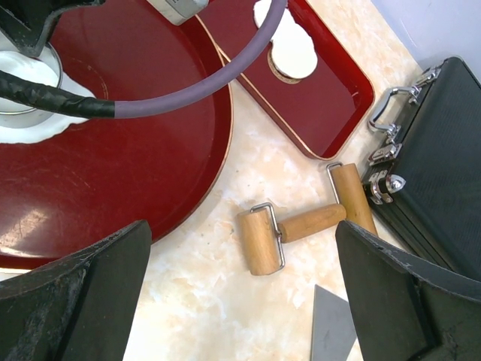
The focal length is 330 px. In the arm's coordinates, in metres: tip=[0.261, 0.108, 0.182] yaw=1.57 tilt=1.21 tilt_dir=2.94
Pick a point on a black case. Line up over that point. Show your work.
Black case: pixel (438, 180)
Going straight down, the gripper lands at: (158, 253)
Error right in the picture ≈ 0.320 m
Error up in the picture ≈ 0.097 m
Picture right, in the arm's axes = (cos(yaw), sin(yaw)) = (cos(1.57), sin(1.57)) = (0.001, 1.000)
Picture up, in the arm's axes = (-sin(yaw), cos(yaw)) = (-1.000, 0.001)
Move = error right × picture right + error up × picture up = 0.320 × (0.001, 1.000) + 0.097 × (-1.000, 0.001) = (-0.097, 0.320) m
New position = tip + move = (0.261, 0.108) + (-0.097, 0.320) = (0.164, 0.428) m
Distance to move = √((-0.097)² + 0.320²) = 0.334 m
Lined up already (within 0.02 m)? 0.334 ≥ 0.02, so no
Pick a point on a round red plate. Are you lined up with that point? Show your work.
Round red plate: pixel (33, 199)
Going straight down, the gripper lands at: (158, 253)
Error right in the picture ≈ -0.102 m
Error up in the picture ≈ 0.036 m
Picture right, in the arm's axes = (cos(yaw), sin(yaw)) = (cos(1.57), sin(1.57)) = (0.001, 1.000)
Picture up, in the arm's axes = (-sin(yaw), cos(yaw)) = (-1.000, 0.001)
Move = error right × picture right + error up × picture up = -0.102 × (0.001, 1.000) + 0.036 × (-1.000, 0.001) = (-0.036, -0.102) m
New position = tip + move = (0.261, 0.108) + (-0.036, -0.102) = (0.225, 0.006) m
Distance to move = √((-0.036)² + (-0.102)²) = 0.108 m
Lined up (within 0.02 m)? 0.108 ≥ 0.02, so no
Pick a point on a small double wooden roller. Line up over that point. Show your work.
Small double wooden roller: pixel (266, 232)
Going straight down, the gripper lands at: (158, 253)
Error right in the picture ≈ 0.096 m
Error up in the picture ≈ 0.022 m
Picture right, in the arm's axes = (cos(yaw), sin(yaw)) = (cos(1.57), sin(1.57)) = (0.001, 1.000)
Picture up, in the arm's axes = (-sin(yaw), cos(yaw)) = (-1.000, 0.001)
Move = error right × picture right + error up × picture up = 0.096 × (0.001, 1.000) + 0.022 × (-1.000, 0.001) = (-0.022, 0.096) m
New position = tip + move = (0.261, 0.108) + (-0.022, 0.096) = (0.239, 0.204) m
Distance to move = √((-0.022)² + 0.096²) = 0.098 m
Lined up already (within 0.02 m)? 0.098 ≥ 0.02, so no
